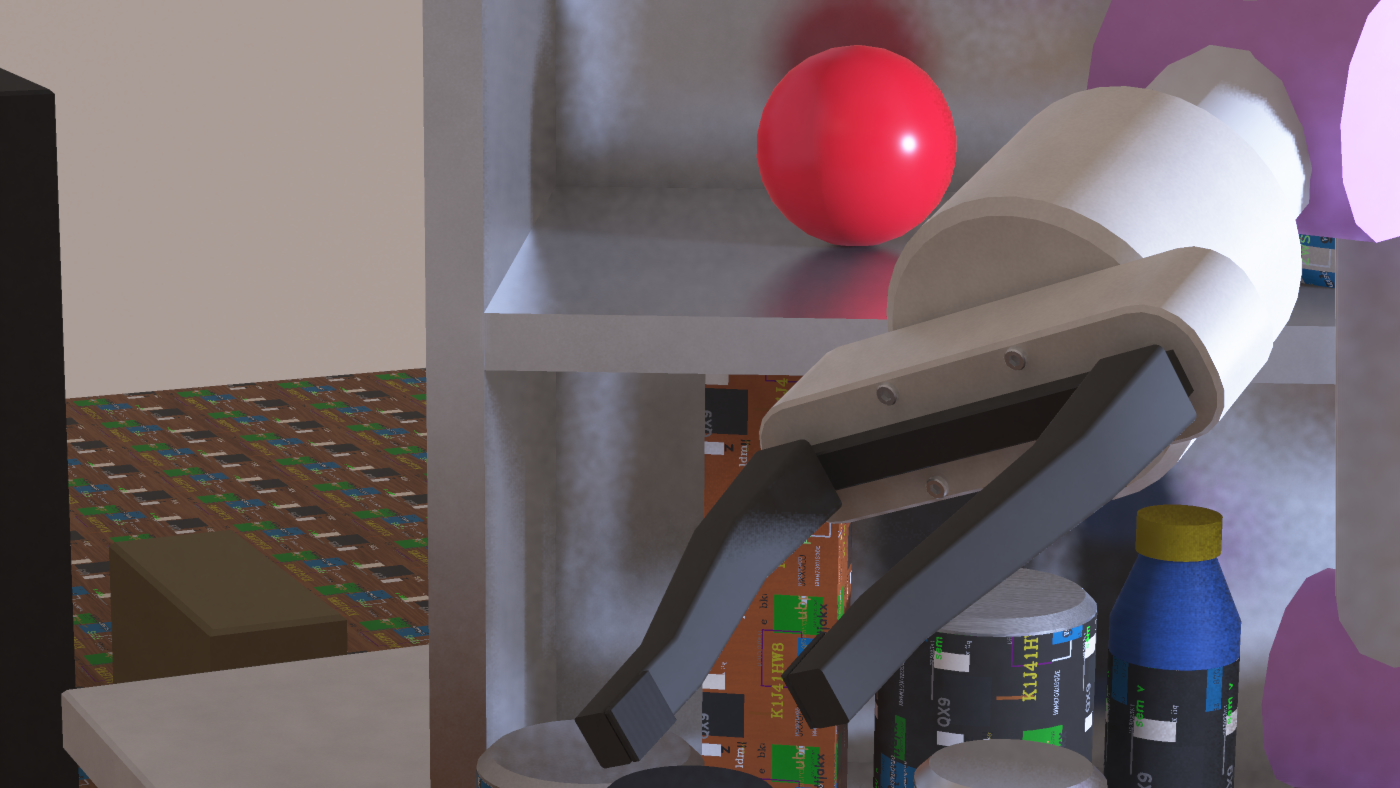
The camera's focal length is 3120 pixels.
Say which is nearer to the lens: the surface at column 1375, row 273 or the ball @ column 856, row 145.

the surface at column 1375, row 273

Depth estimate for the bottle @ column 1173, row 658, please.

1.089 m

What's the camera's distance to the surface at column 1125, row 765?

1.106 m

Give me the direct distance from the surface at column 1021, row 29 to the bottle @ column 1173, row 658.

0.240 m

Please tell me whether the surface at column 330, row 721 or the surface at column 822, row 233 is farther from the camera.

the surface at column 330, row 721

Is the gap between the camera and the surface at column 1021, row 29 smaller than 0.51 m? (Y/N)

N

What depth would a depth sensor at the camera report for the surface at column 430, row 677?

0.947 m

